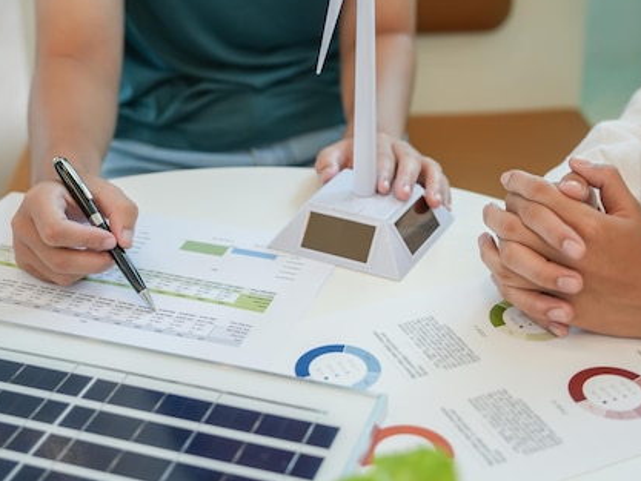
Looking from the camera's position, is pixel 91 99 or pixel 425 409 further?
pixel 91 99

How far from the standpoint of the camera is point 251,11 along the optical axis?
4.44 ft

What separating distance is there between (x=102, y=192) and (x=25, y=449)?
32 cm

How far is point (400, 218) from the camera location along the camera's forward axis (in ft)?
3.16

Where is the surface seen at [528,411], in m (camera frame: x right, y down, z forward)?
(0.15, 0.12, 0.76)

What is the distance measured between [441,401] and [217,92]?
0.74 metres

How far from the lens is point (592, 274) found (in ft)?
2.77

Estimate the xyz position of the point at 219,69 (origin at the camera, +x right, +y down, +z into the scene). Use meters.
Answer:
(-0.13, -0.23, 1.41)

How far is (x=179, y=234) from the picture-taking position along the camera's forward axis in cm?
101

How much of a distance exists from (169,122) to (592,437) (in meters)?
0.83

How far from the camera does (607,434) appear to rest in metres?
0.74

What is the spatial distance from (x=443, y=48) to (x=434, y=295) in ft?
3.55

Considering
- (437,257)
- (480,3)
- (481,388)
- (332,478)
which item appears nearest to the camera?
(332,478)

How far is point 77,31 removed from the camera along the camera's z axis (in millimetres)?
1211

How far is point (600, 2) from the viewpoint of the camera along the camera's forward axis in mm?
1890

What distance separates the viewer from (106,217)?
0.94 m

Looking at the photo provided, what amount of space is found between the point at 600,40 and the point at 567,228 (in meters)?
1.18

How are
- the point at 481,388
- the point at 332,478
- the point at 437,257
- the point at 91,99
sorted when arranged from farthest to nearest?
1. the point at 91,99
2. the point at 437,257
3. the point at 481,388
4. the point at 332,478

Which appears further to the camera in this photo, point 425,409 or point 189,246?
point 189,246

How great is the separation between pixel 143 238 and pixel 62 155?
15 cm

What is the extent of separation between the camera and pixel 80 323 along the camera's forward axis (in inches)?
33.9

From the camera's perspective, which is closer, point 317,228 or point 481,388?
point 481,388

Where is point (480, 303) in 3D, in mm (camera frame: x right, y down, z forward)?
(135, 53, 899)
